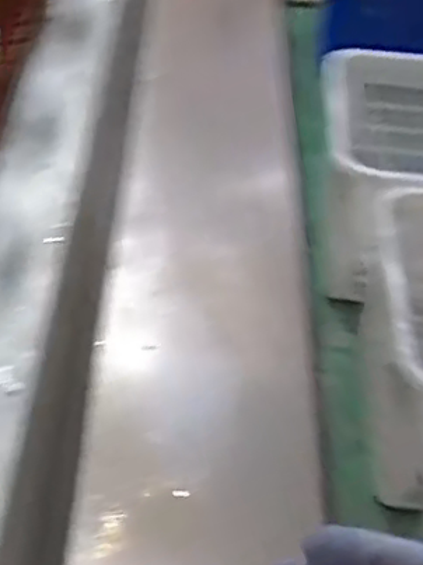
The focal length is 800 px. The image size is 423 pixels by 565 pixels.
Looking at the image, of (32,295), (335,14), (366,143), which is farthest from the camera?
(335,14)

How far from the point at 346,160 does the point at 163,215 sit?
2.465 ft

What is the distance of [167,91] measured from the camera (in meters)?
1.357

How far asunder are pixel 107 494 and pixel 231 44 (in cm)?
86.3

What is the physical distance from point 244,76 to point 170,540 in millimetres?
809

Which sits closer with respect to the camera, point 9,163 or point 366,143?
point 9,163

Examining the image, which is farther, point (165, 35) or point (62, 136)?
point (165, 35)

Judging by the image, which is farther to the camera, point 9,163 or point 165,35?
point 165,35

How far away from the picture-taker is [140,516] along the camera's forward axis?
76.4 centimetres

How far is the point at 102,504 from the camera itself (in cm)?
76.1

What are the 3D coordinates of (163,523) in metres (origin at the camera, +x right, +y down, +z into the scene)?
(-0.046, 0.238, 0.768)

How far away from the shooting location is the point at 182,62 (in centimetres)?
138.5

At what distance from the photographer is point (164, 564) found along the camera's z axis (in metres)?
0.738

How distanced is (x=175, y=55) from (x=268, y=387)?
726 millimetres

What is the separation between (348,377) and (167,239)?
0.888 metres

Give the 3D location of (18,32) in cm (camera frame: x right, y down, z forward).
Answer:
(-23.3, -29.6, 99.2)

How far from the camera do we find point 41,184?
82.6 centimetres

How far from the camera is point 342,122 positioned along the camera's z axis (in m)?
1.759

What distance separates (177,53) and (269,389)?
0.730 metres

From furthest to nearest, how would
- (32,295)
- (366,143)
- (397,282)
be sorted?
(366,143)
(397,282)
(32,295)

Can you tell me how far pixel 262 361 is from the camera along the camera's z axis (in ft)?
2.902

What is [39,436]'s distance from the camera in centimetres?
72.5

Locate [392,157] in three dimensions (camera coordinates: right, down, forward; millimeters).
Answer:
(402, -272, 1928)
